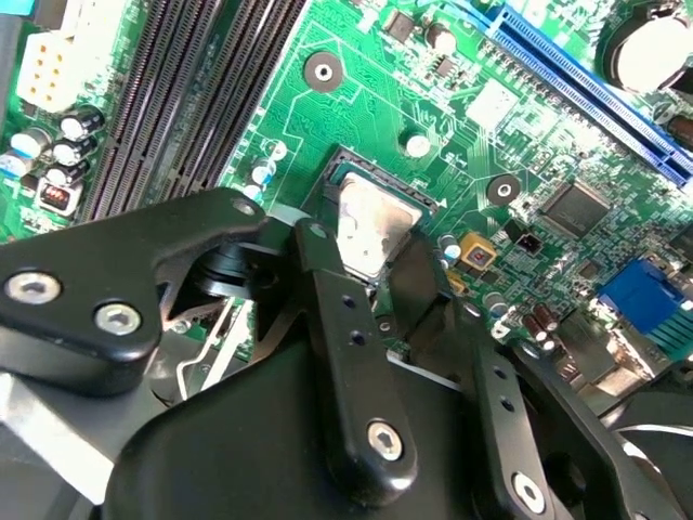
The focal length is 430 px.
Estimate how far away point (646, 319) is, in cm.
15.7
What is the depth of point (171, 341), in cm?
19.8
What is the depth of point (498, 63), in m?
0.131
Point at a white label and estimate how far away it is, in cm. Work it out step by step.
Position in the image: (489, 108)
Opposite edges: (479, 96), (505, 116)
Size in the image = sqrt((505 - 479)^2 + (116 - 96)^2) = 33 px
Actual size: about 1.1 cm
Distance from the camera = focal length * actual size / size in the image = 430 * 1.1 / 33 = 14.3 cm
